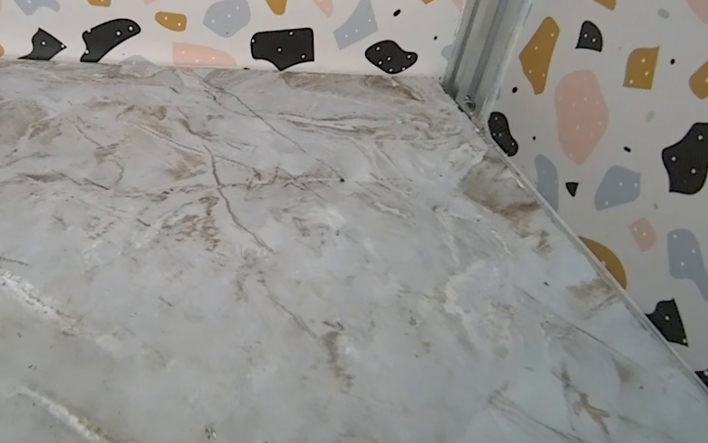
Query: Which is farther from the spot the photo was taken from, pixel (x=670, y=76) or pixel (x=49, y=115)?
Result: Pixel (x=670, y=76)
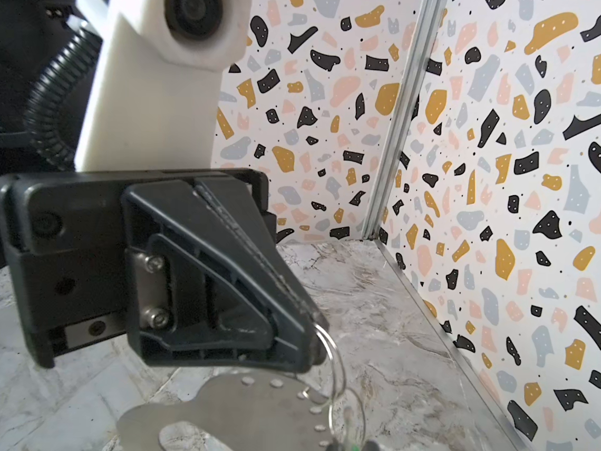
Query: Which is farther from the spot the photo was taken from, pixel (x=112, y=147) or pixel (x=369, y=342)?
Result: Pixel (x=369, y=342)
